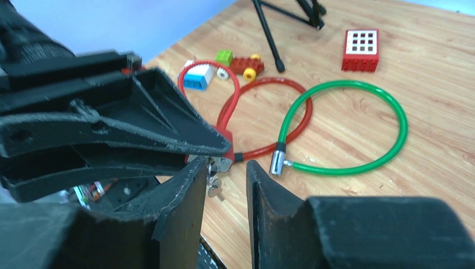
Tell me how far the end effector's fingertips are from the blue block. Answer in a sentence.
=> Distance is 421 millimeters.
